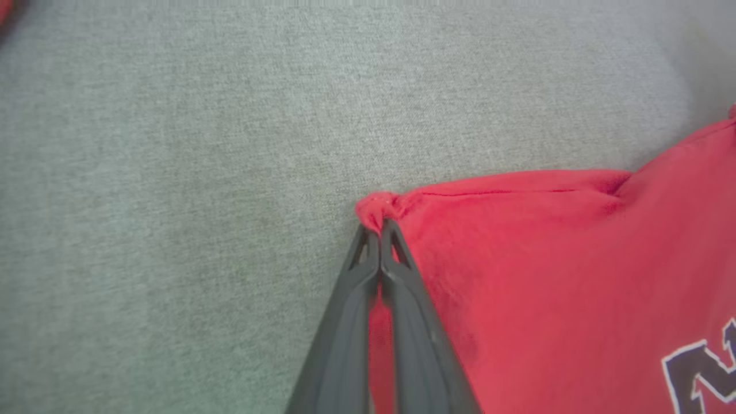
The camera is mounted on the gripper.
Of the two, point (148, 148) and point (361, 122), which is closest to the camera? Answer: point (148, 148)
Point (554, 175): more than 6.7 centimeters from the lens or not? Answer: yes
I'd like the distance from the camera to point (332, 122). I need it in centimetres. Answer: about 12.0 centimeters
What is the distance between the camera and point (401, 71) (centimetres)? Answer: about 13.8 centimeters
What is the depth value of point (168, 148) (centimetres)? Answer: about 10.0 centimeters
